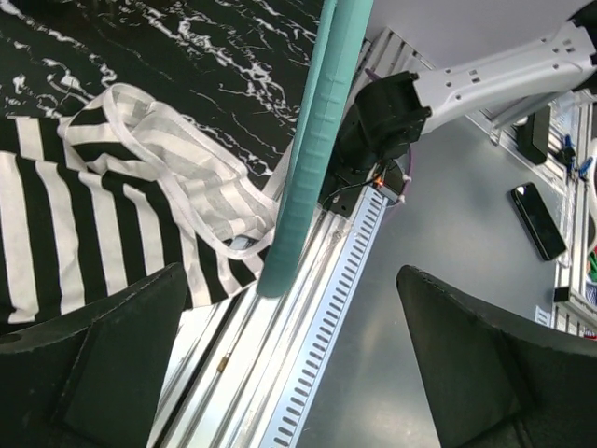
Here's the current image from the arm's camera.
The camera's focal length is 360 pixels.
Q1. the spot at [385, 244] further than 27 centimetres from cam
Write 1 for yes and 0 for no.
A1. 1

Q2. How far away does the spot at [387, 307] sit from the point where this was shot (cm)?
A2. Roughly 49.9 centimetres

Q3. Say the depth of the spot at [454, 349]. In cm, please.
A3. Roughly 9.9 centimetres

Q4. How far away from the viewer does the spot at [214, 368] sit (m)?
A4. Roughly 0.388 metres

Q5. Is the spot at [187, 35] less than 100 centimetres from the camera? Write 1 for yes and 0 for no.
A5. 1

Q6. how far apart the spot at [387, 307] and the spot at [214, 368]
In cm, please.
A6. Roughly 24.3 centimetres

